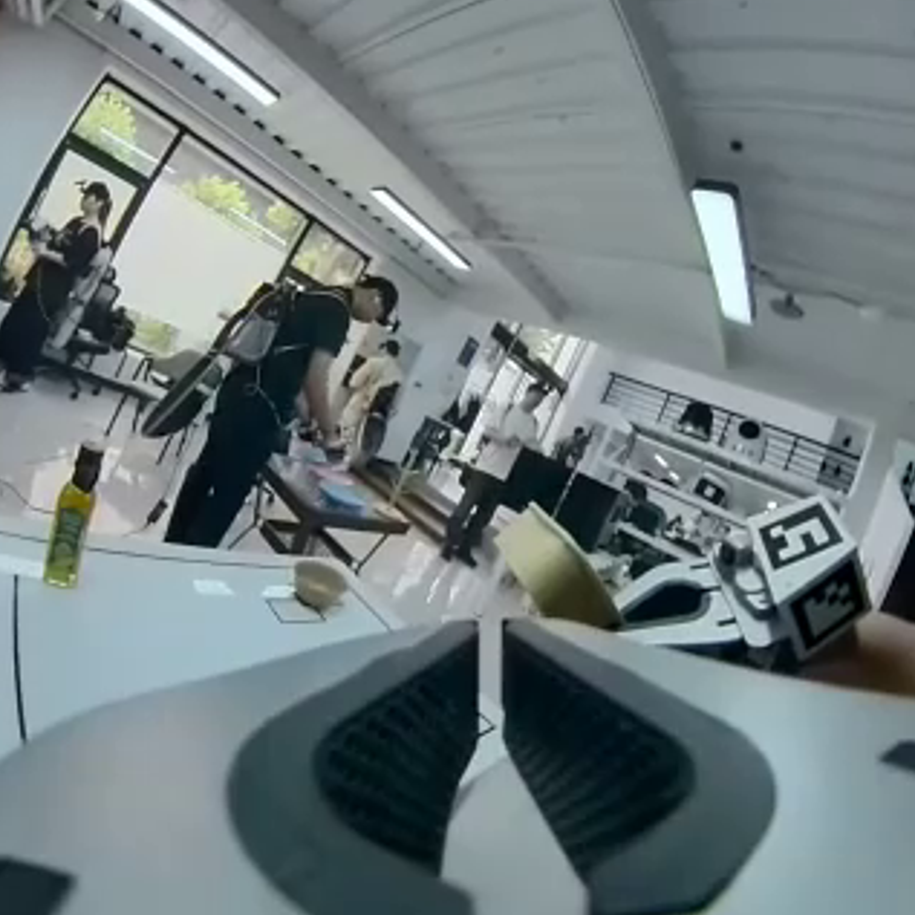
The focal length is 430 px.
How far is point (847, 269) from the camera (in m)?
1.978
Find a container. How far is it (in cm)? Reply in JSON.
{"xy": [546, 570], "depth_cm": 29.4}
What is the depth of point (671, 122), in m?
1.572
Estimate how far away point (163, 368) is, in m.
2.863
